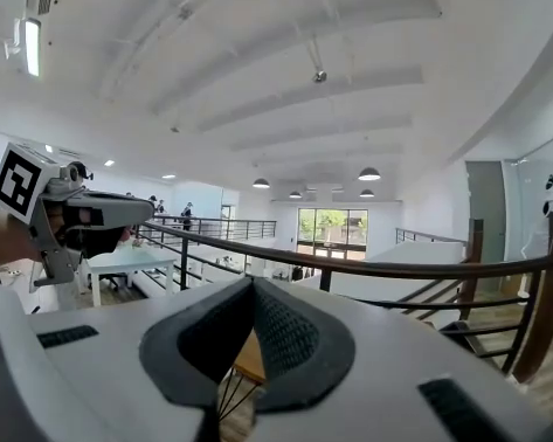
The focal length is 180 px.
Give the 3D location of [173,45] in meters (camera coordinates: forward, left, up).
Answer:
(1.617, 1.547, 2.711)

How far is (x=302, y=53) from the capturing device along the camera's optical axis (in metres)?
2.078

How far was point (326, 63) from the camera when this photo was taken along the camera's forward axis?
229.0cm

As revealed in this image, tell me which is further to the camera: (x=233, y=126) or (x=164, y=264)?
(x=233, y=126)

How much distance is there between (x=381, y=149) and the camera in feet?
16.660

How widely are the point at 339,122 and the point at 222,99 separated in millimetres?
3095

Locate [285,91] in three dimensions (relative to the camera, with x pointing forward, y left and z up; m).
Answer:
(3.133, -0.270, 2.708)

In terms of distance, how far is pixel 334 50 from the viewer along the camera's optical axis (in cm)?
198.0

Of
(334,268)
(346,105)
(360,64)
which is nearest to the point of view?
(334,268)

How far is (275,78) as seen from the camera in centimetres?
272.4

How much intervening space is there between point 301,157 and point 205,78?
176.04 inches

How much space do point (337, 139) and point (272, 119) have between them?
7.026 ft

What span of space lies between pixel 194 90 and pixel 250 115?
59.56 inches

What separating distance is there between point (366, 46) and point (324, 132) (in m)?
2.785

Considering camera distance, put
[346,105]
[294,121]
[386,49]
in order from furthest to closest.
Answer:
1. [294,121]
2. [346,105]
3. [386,49]

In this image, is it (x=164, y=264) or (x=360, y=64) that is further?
(x=360, y=64)

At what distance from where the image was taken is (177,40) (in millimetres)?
1548

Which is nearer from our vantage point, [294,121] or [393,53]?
[393,53]

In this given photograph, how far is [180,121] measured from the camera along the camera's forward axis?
4112mm

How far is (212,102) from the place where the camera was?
341.4 centimetres

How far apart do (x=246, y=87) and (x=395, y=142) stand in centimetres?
466.6

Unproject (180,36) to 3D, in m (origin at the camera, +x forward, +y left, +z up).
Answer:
(1.498, 1.357, 2.698)

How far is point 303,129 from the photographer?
4.741 meters
